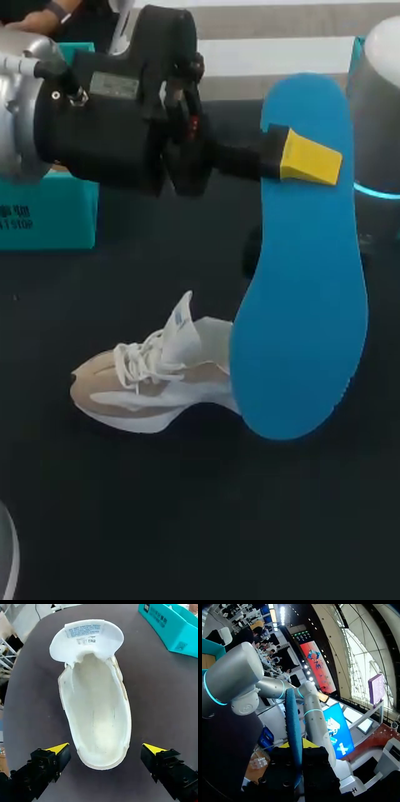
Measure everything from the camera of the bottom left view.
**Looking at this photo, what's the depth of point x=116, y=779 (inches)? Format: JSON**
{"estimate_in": 6.7}

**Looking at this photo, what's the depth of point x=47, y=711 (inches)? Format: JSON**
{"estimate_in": 9.1}

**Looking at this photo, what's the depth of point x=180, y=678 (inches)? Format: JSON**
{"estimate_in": 8.4}

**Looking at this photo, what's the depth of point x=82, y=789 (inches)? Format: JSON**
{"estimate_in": 6.6}

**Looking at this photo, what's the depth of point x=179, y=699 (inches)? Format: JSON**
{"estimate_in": 7.9}

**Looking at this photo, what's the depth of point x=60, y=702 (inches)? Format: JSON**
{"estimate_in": 9.2}

